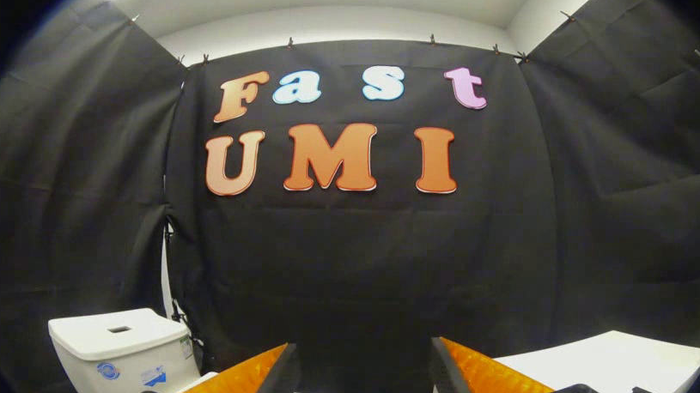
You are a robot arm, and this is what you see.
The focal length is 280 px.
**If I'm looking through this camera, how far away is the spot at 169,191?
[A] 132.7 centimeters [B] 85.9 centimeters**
A

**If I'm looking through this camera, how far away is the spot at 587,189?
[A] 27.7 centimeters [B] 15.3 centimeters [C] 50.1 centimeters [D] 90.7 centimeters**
D

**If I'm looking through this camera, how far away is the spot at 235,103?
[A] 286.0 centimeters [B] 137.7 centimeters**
B

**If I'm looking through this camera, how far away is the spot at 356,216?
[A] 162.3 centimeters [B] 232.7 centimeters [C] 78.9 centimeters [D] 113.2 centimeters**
D

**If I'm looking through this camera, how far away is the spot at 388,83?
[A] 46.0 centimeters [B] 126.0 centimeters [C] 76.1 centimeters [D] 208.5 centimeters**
B

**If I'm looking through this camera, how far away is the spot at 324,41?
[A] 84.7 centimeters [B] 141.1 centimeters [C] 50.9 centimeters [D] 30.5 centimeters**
B

